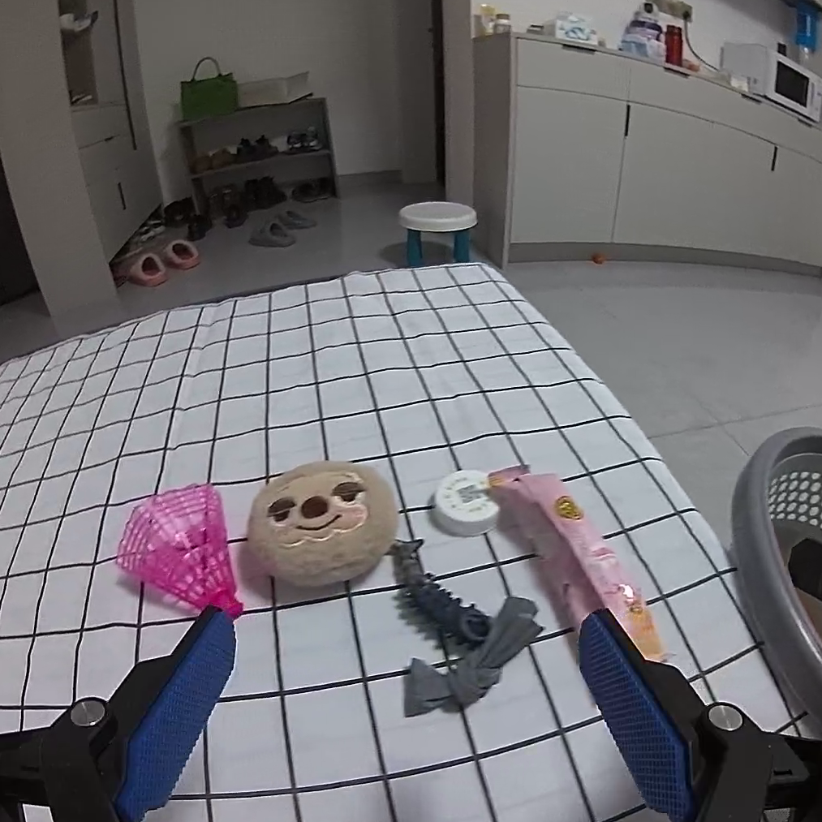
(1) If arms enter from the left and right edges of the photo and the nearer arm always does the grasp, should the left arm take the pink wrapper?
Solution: no
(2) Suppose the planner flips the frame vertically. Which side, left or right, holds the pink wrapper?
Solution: right
